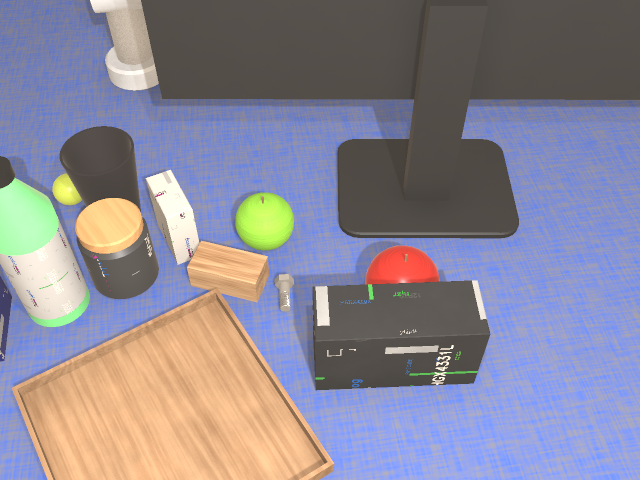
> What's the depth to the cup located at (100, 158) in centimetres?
85.3 cm
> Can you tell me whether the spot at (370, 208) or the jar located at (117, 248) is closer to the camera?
the jar located at (117, 248)
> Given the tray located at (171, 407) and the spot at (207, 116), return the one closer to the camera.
the tray located at (171, 407)
